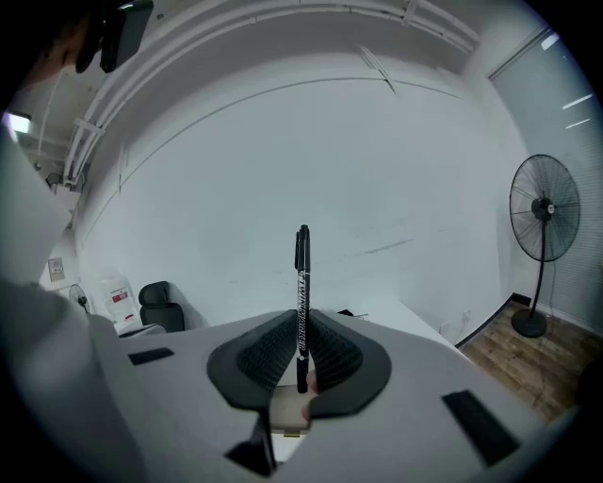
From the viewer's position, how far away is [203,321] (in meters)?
0.755

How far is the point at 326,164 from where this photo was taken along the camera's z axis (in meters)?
0.669

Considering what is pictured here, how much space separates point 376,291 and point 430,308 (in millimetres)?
426

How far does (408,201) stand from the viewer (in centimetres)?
64.8

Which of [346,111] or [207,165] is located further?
[207,165]

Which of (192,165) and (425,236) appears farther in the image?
(192,165)

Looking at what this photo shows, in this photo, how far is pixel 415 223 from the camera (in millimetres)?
650

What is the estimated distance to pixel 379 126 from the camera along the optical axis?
63.6 cm

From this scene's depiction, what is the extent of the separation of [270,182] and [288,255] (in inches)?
15.14

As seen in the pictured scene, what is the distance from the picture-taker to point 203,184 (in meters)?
0.716

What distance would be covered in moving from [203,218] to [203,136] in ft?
1.872

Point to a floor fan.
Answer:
[541, 212]

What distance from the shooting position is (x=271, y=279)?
0.712 m

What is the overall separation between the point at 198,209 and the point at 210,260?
315mm

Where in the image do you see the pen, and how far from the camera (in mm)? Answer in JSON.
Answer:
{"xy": [302, 282], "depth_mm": 117}

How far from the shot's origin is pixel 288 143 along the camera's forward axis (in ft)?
2.213

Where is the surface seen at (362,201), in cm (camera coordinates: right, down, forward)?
(28.8, -19.4, 66.6)

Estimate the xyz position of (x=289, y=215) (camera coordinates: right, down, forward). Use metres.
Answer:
(-0.074, -0.122, 0.693)
